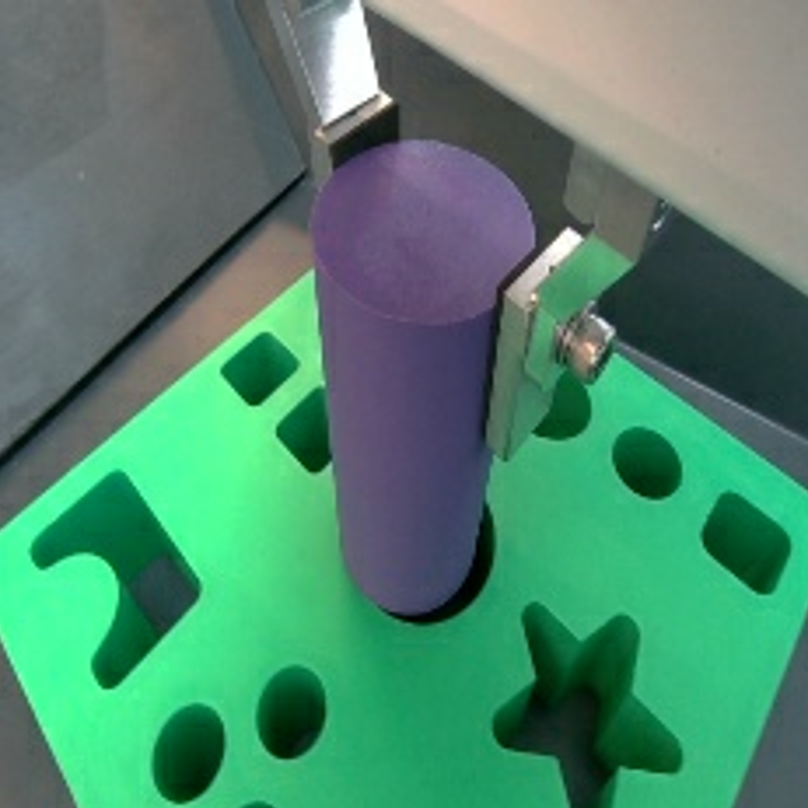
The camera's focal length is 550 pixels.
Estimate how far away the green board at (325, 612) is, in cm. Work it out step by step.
True size ≈ 26.5 cm
Edge pixels: (6, 530), (761, 725)
Size in the image = √((761 − 6)² + (725 − 530)²) = 780 px
Distance = focal length × true size ÷ size in the image = 550 × 26.5 ÷ 780 = 18.7 cm
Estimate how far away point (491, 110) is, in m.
0.307
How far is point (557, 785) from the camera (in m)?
0.158
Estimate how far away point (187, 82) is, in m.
0.352
